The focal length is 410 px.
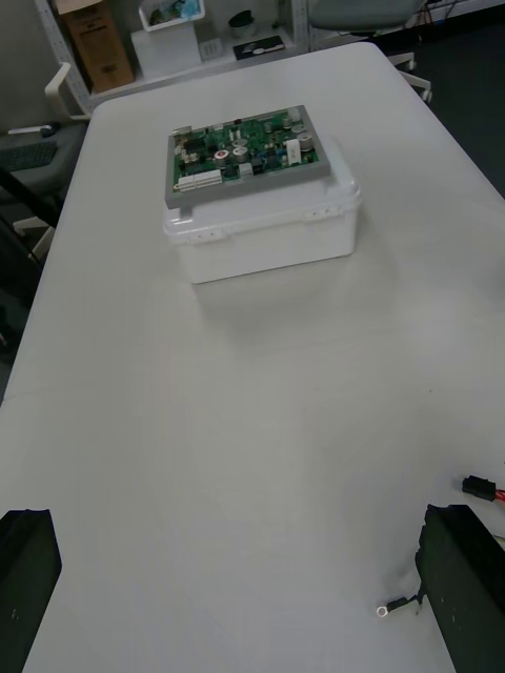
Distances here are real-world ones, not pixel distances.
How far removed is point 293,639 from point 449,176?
670 mm

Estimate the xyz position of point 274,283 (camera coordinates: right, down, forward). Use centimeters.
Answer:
(3.5, -7.3, 58.3)

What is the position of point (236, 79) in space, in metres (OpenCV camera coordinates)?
(-0.034, -0.681, 1.088)

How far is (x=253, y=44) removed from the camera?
2.541 meters

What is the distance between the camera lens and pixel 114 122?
1050 millimetres

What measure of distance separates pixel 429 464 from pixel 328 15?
238.7cm

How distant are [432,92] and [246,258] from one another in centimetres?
232.9

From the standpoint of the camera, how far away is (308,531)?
0.375 meters

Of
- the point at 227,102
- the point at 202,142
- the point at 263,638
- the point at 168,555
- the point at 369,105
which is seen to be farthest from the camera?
the point at 227,102

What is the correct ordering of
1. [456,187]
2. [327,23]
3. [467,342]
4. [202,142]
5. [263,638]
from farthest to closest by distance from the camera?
[327,23] → [456,187] → [202,142] → [467,342] → [263,638]

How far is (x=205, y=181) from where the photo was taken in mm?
494

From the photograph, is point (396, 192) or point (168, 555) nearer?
point (168, 555)

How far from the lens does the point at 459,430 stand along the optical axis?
40.7 cm

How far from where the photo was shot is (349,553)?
358 mm

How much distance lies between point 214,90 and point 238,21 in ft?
6.599

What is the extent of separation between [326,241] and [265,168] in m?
0.121

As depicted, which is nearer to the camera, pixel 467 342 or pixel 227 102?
pixel 467 342

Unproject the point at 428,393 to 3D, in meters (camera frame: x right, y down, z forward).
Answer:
(0.191, 0.063, 0.437)

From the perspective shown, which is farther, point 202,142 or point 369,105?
point 369,105

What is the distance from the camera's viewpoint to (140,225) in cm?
73.5

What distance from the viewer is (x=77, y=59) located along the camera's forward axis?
2.422 m

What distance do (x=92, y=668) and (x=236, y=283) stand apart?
451 mm

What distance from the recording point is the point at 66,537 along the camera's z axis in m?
0.410
